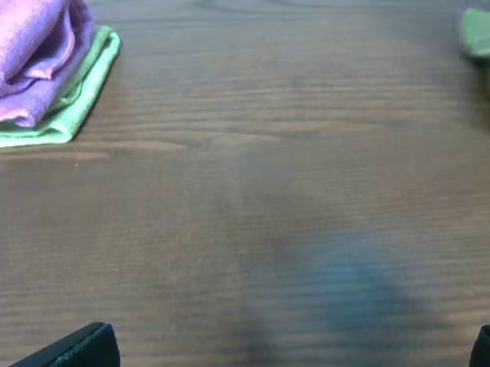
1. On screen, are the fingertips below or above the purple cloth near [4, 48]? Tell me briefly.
In the frame, the fingertips are below the purple cloth near [4, 48].
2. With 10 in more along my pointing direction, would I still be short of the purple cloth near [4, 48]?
no
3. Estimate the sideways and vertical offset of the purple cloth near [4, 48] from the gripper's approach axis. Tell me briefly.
Shift 8 in left and 2 in up.
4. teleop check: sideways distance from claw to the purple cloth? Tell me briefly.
Best guess: 8 in left.
